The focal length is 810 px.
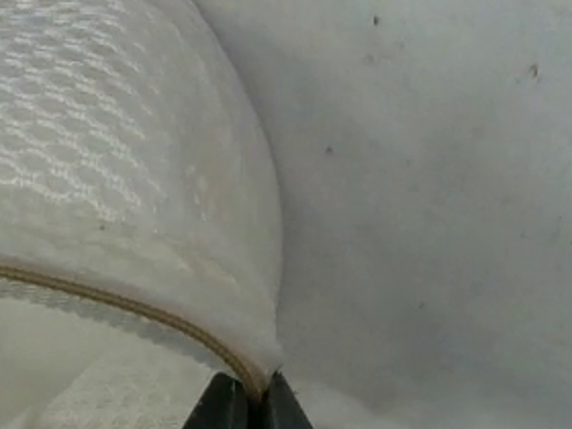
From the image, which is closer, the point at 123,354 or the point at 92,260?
the point at 92,260

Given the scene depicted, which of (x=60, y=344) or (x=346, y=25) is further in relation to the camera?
(x=60, y=344)

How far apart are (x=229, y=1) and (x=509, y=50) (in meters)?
0.062

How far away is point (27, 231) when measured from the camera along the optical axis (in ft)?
0.397

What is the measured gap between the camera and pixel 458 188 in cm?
17.6

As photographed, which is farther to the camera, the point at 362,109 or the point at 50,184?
the point at 362,109

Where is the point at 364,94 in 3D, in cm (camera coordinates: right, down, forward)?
(1.7, -2.6, 17.8)

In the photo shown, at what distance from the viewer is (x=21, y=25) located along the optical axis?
14.1 cm

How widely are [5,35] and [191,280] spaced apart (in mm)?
54

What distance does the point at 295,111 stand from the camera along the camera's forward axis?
0.605 feet

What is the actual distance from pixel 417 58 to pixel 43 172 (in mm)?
85

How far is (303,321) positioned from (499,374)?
0.048 metres

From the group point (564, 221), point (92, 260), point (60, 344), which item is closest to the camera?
point (92, 260)

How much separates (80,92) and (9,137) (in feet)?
0.049

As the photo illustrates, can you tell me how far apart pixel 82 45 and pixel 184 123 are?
0.022 meters

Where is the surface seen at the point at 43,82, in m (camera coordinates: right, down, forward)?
(-0.040, -0.022, 0.133)

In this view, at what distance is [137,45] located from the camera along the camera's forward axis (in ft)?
0.471

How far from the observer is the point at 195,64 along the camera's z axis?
15.2cm

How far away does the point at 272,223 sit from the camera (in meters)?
0.164

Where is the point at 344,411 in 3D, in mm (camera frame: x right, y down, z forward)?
(15, 49, 199)

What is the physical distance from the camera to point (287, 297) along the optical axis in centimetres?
19.7

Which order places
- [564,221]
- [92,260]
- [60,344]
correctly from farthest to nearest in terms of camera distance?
[60,344]
[564,221]
[92,260]

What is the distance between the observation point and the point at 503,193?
0.568 feet
